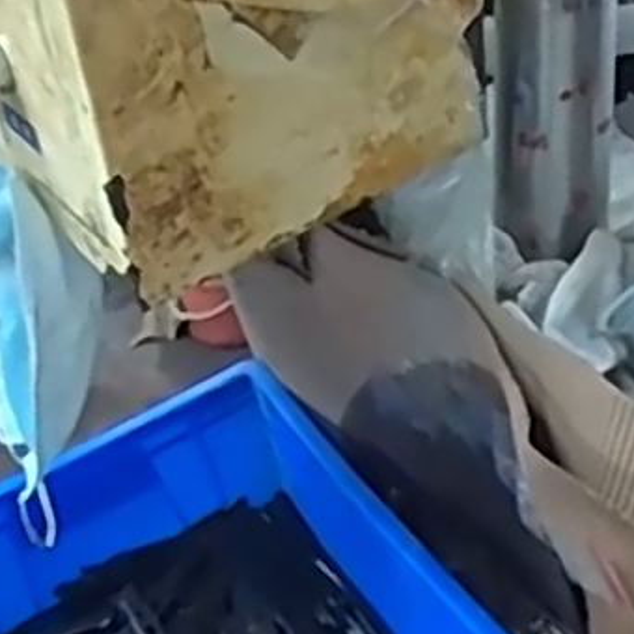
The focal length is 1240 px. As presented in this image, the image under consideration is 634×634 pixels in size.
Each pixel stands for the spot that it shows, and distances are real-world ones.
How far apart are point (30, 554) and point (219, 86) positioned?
48.3 centimetres

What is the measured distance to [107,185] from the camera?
500 millimetres

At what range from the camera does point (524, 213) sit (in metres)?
0.708

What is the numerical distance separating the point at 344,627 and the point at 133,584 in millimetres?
158

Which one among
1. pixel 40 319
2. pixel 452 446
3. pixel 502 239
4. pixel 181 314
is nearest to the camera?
pixel 40 319

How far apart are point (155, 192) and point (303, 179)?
0.074m

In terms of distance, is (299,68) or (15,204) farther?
(15,204)

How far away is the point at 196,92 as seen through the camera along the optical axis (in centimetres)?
49.3

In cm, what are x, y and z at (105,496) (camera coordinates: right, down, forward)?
(-14.7, 12.3, 88.7)

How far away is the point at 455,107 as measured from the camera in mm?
581

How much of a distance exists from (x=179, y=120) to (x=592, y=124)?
270mm

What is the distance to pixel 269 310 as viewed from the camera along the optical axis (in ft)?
3.456

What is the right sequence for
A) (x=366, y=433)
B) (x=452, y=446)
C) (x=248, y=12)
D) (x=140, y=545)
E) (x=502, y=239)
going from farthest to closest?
1. (x=140, y=545)
2. (x=366, y=433)
3. (x=452, y=446)
4. (x=502, y=239)
5. (x=248, y=12)

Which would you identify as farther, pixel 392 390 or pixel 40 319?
pixel 392 390

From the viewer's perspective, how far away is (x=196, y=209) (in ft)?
1.725

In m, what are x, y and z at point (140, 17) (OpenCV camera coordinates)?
(-0.067, -0.114, 0.462)

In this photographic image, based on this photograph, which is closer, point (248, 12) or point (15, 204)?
point (248, 12)

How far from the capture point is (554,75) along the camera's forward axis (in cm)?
64.4

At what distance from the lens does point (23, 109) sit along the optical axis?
0.559 m

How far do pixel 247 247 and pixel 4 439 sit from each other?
0.649 ft

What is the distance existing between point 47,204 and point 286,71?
14.6 cm

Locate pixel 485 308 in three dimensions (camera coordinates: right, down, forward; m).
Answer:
(0.084, -0.005, 0.623)

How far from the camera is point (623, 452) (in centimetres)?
56.2
